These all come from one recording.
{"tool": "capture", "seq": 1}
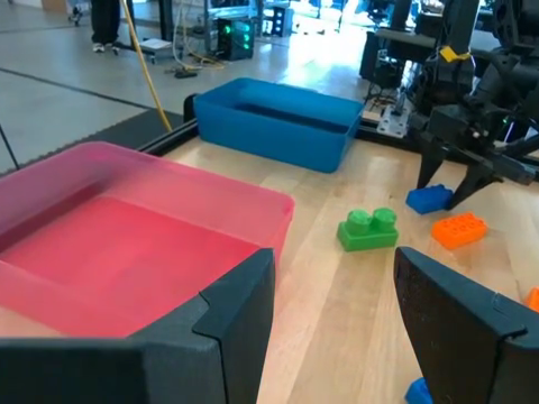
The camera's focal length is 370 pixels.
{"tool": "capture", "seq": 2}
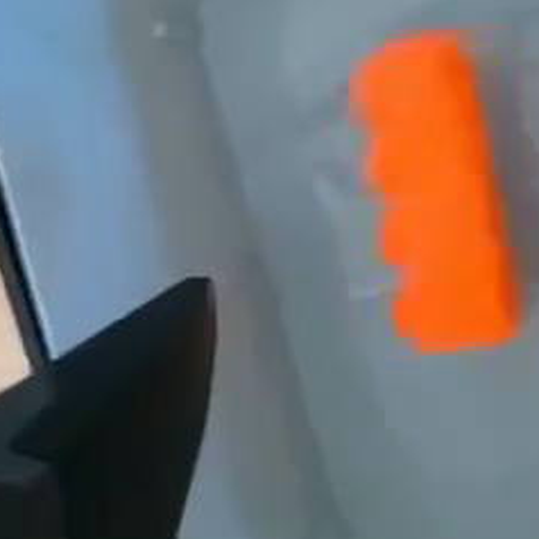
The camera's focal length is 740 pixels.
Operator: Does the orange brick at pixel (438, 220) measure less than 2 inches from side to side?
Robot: Yep
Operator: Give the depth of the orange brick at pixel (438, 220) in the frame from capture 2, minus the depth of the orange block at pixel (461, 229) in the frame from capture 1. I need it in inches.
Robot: -11.0 inches
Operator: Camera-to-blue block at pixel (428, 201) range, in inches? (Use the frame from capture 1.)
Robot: Roughly 19.4 inches
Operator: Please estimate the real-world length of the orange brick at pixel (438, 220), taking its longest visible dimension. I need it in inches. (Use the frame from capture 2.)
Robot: Roughly 2.7 inches
